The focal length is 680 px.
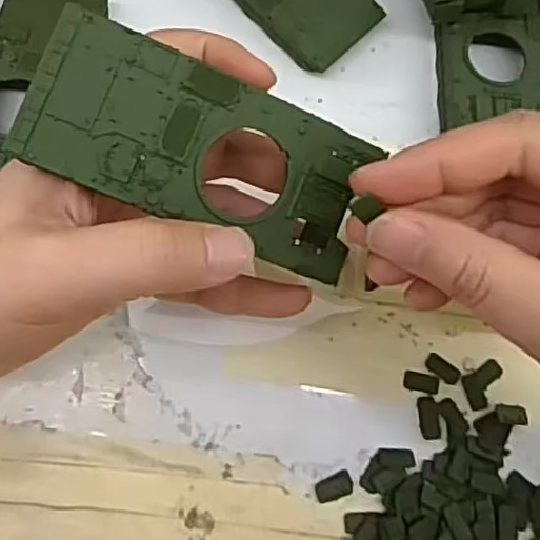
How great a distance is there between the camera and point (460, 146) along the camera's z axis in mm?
172

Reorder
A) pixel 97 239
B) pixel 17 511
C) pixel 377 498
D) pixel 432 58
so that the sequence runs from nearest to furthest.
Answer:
1. pixel 97 239
2. pixel 17 511
3. pixel 377 498
4. pixel 432 58

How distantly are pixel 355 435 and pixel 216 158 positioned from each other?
0.131 m

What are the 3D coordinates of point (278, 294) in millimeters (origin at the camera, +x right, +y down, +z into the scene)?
(2, 6, 223)

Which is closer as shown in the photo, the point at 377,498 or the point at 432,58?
the point at 377,498

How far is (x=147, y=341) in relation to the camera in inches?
11.07

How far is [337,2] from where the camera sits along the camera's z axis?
0.299 m

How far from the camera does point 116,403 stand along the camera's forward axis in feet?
0.912

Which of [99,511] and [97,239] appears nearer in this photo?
[97,239]

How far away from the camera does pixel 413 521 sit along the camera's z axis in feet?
0.929

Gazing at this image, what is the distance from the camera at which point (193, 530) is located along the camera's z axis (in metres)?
0.276

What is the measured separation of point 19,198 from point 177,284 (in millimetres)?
52

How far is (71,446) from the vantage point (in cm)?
27.3

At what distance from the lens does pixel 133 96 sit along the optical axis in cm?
18.0

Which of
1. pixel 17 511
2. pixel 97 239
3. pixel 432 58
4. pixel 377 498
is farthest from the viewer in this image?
pixel 432 58

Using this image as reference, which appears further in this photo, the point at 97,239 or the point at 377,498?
the point at 377,498

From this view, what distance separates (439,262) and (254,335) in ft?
0.394

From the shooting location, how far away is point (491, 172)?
173mm

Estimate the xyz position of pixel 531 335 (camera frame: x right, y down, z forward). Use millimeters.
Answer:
(62, 14, 175)

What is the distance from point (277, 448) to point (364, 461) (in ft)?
0.114

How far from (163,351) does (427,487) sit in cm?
11.5

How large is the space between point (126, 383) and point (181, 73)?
0.144 metres

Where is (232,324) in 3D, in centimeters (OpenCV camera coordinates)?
(-1.7, 2.1, 28.5)
